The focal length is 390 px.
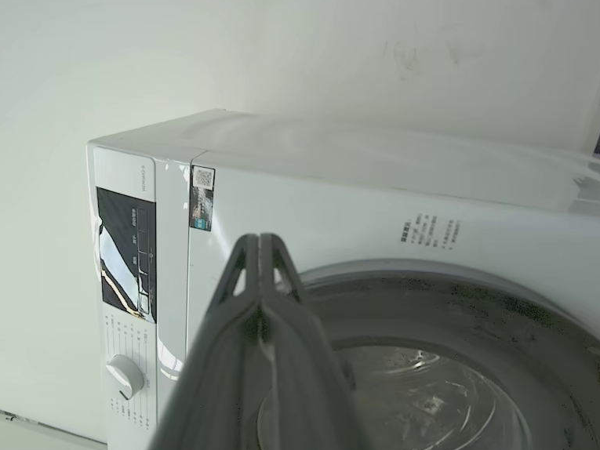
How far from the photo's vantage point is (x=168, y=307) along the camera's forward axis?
43.9cm

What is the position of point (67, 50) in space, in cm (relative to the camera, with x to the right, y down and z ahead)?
(-60.1, -45.5, 92.9)

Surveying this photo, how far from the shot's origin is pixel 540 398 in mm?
400

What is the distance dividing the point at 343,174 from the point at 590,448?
36.4 cm

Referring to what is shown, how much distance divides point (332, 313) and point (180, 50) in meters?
0.882

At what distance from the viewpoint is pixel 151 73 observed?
993 millimetres

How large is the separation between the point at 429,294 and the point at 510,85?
706 mm

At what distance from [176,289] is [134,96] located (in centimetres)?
79.8

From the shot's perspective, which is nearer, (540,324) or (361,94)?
(540,324)

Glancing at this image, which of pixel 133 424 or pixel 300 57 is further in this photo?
pixel 300 57

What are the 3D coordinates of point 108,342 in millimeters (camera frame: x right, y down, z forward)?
(-256, 158, 489)

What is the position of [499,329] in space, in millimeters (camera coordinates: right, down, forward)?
(176, 93, 364)

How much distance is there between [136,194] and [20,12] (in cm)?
84.4

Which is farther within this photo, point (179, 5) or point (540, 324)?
point (179, 5)

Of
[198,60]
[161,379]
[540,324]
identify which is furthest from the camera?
[198,60]

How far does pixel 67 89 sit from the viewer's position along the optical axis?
0.949 m

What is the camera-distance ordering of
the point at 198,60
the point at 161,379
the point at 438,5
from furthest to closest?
the point at 198,60, the point at 438,5, the point at 161,379

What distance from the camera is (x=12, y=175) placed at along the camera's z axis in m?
0.998

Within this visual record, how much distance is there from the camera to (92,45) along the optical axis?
948mm

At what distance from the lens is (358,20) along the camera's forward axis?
33.68 inches

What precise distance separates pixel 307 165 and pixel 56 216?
0.881 m

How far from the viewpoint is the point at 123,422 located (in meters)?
0.517

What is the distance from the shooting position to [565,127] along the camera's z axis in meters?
0.880
